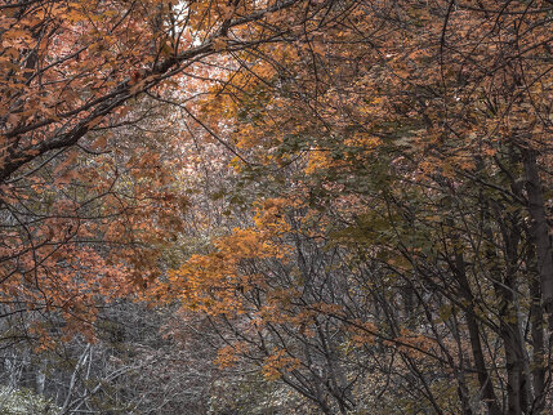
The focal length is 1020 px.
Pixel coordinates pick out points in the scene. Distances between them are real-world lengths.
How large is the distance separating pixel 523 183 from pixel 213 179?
488 inches

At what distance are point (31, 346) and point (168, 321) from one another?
27.3 ft

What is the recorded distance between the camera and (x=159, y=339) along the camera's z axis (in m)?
33.9

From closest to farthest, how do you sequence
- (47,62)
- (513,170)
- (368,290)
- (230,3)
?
1. (230,3)
2. (47,62)
3. (513,170)
4. (368,290)

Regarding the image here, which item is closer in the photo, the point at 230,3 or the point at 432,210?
the point at 230,3

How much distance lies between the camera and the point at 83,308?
13937 millimetres

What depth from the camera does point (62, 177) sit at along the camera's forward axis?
13.1m

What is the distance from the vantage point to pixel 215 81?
10777mm

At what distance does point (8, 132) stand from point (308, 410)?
14.8m

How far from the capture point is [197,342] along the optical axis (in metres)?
27.7

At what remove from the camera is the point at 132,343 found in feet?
103

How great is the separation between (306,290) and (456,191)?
17.0ft

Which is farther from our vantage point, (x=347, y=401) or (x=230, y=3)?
(x=347, y=401)

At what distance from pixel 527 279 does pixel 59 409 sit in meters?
14.0

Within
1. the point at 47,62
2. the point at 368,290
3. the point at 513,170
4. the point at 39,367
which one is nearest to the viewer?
the point at 47,62

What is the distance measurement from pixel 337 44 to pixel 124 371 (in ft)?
59.5

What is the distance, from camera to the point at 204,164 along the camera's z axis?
66.4 feet

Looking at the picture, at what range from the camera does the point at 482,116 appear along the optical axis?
1117 centimetres

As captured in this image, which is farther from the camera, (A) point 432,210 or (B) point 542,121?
(A) point 432,210

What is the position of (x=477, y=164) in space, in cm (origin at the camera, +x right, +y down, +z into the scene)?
(271, -57, 1398)

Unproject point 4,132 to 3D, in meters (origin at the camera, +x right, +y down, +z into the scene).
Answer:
(-2.30, -0.63, 8.62)

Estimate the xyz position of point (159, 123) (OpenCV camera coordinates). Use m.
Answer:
(-2.03, -1.45, 17.74)

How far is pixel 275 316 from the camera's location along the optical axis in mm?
17026
